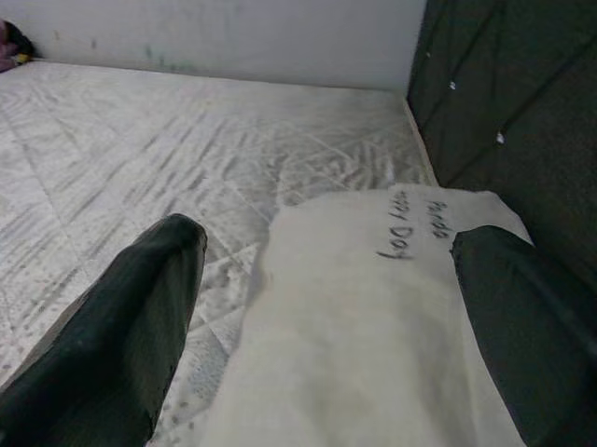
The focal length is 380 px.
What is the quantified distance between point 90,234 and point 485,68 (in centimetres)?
66.7

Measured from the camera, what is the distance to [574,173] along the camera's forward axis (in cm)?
36.4

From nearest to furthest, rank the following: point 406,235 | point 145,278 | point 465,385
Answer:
point 145,278 → point 465,385 → point 406,235

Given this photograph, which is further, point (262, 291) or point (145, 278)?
point (262, 291)

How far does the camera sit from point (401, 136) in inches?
36.21

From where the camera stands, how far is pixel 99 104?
0.995 m

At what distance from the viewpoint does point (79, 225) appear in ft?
2.014

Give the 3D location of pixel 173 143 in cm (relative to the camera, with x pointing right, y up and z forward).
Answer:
(-27.9, 17.3, 84.8)

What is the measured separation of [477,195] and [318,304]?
27.3 cm

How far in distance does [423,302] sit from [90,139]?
82.1cm

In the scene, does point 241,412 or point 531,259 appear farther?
point 241,412

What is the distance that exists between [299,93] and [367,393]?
1.000 m

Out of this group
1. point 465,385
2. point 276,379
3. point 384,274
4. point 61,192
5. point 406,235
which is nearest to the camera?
point 465,385

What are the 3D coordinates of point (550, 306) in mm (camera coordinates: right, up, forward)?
(45, -15, 68)

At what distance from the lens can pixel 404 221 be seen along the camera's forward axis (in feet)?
1.296

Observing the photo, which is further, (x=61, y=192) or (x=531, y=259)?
(x=61, y=192)

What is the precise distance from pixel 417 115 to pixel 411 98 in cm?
10.9

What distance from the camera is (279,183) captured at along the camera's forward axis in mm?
741

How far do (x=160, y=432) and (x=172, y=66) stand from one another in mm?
1142

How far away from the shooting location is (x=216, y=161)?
795 millimetres

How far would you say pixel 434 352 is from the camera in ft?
0.855

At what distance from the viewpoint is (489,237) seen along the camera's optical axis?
0.092 meters

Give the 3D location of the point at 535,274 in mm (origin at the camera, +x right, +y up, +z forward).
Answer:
(46, -10, 74)
